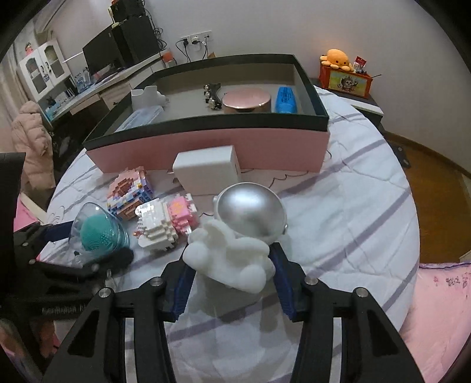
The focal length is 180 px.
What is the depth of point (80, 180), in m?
0.219
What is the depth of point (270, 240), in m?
0.101
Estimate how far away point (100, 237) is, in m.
0.129
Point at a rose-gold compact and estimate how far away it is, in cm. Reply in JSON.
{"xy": [246, 100], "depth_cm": 14.2}
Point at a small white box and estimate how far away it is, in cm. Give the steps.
Position in the image: (203, 172)
Edges: (203, 149), (210, 194)
Span in pixels = √((210 - 203)² + (194 - 149)²) = 46 px
Actual span ≈ 3.9 cm
Distance from the camera = focal length × actual span / span in pixels = 180 × 3.9 / 46 = 15.3 cm
